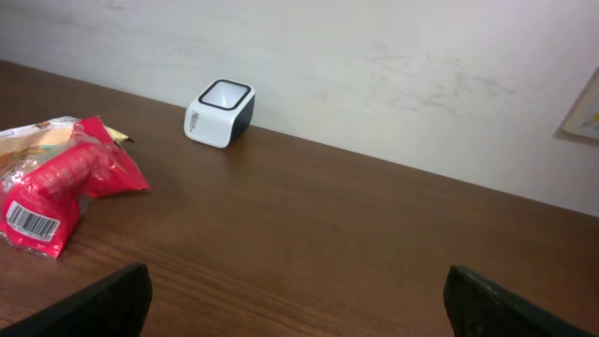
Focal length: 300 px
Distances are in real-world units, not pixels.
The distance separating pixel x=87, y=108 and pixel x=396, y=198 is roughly 59.8 centimeters.
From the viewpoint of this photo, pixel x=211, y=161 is 49.5 centimeters away.
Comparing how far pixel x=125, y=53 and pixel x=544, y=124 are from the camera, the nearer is pixel x=544, y=124.
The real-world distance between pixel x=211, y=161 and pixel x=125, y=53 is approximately 37.3 centimeters.
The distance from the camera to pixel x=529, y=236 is 47.8 centimeters.
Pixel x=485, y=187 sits 60.5 centimeters from the camera.
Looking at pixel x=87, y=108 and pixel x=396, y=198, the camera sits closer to pixel x=396, y=198.
